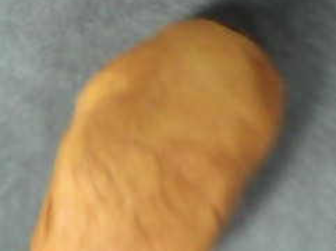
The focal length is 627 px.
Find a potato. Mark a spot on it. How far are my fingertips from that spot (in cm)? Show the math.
Where the fingertips would meet: at (139, 229), depth ≈ 12.3 cm
Potato: at (158, 172), depth ≈ 15.5 cm
Forward = object depth − fingertip depth = 15.5 − 12.3 = 3.2 cm
Right of the fingertips ≈ 0.5 cm
Down from the fingertips ≈ -0.6 cm
Straight-line distance = √(forward² + right² + down²) = √(3.2² + 0.5² + (-0.6)²) = 3.3 cm
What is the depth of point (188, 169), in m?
0.153
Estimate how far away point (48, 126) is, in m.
0.212
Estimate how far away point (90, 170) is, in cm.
16.2
